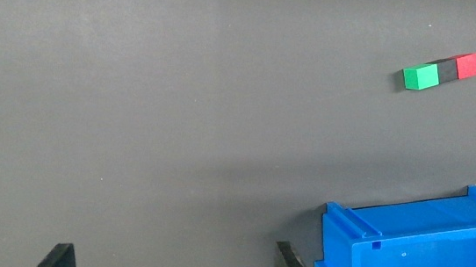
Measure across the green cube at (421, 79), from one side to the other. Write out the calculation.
True span ≈ 3.9 cm
Edge pixels: (419, 65), (423, 89)
Span in pixels = √((423 - 419)² + (89 - 65)²) = 24 px
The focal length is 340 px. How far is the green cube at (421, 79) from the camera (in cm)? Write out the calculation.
Depth = focal length · true span / span in pixels = 340 · 3.9 / 24 = 55.2 cm
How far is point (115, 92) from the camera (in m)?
0.569
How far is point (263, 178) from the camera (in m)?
0.607
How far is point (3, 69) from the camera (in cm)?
55.3
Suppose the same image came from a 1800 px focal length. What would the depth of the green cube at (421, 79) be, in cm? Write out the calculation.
Depth = focal length · true span / span in pixels = 1800 · 3.9 / 24 = 292.5 cm
